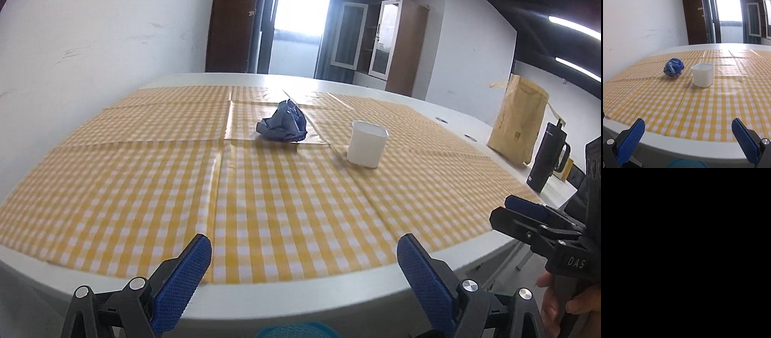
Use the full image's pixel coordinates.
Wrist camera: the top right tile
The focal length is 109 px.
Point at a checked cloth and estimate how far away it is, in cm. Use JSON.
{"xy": [750, 101], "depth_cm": 23.7}
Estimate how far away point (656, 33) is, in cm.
118.3
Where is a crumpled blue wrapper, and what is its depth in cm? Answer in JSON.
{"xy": [673, 67], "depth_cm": 39.5}
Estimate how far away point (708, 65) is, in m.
0.337
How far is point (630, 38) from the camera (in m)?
0.798
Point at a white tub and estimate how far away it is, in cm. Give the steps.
Position in the image: (702, 74)
Opposite edges: (692, 75), (714, 75)
Span in the image = 714 − 692 = 22 px
True span ≈ 6.6 cm
Depth = focal length × true span / span in the image = 109 × 6.6 / 22 = 32.7 cm
